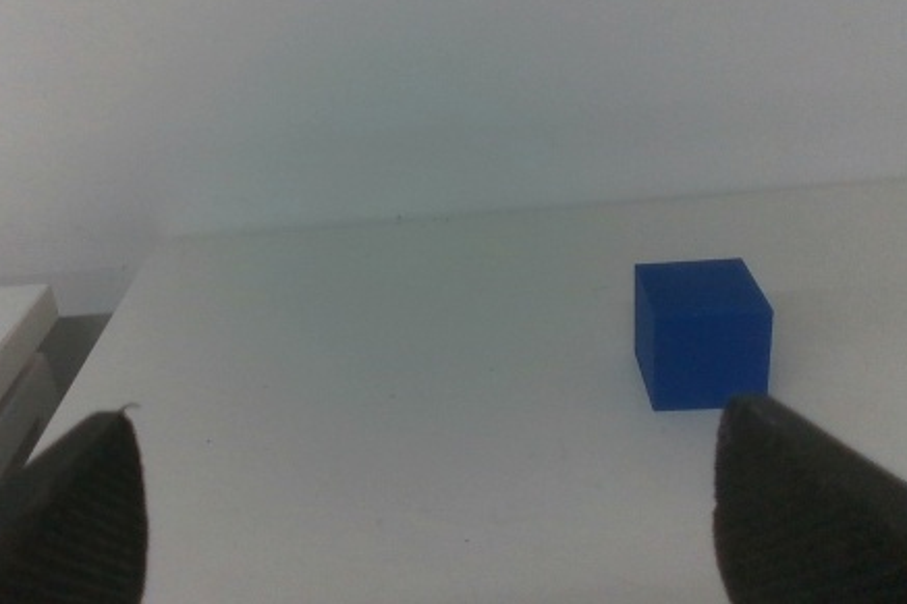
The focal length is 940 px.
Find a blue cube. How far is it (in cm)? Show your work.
Location: (700, 302)
Edge pixels: (703, 262), (703, 407)
Apparent size = 407 - 262 = 145 px
Real size: about 6.6 cm
Depth = focal length * real size / apparent size = 940 * 6.6 / 145 = 42.8 cm
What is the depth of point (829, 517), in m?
0.091
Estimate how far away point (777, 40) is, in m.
0.582
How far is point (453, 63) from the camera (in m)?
0.595
